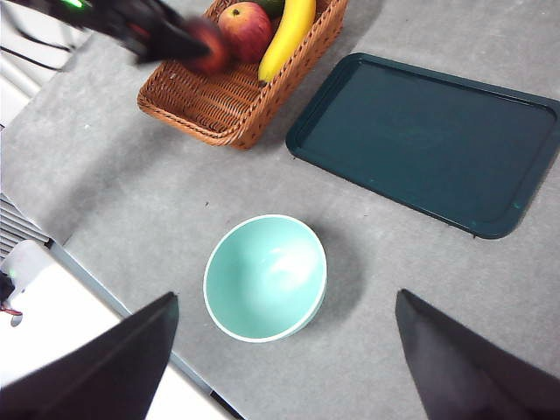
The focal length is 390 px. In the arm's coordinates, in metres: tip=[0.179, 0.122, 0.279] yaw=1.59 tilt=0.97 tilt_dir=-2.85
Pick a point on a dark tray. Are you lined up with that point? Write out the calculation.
Dark tray: pixel (430, 139)
Going straight down, the gripper lands at: (395, 396)
Offset right in the image ≈ 0.070 m
Offset up in the image ≈ 0.242 m
Image right, in the arm's axes = (cos(yaw), sin(yaw)) = (cos(1.59), sin(1.59)) = (-0.019, 1.000)
Image up, in the arm's axes = (-sin(yaw), cos(yaw)) = (-1.000, -0.019)
Move = offset right × image right + offset up × image up = 0.070 × (-0.019, 1.000) + 0.242 × (-1.000, -0.019) = (-0.243, 0.065) m
New position = tip + move = (0.179, 0.122) + (-0.243, 0.065) = (-0.064, 0.187) m
Length of the move = √((-0.243)² + 0.065²) = 0.252 m
Lined up (within 0.02 m)? 0.252 ≥ 0.02, so no
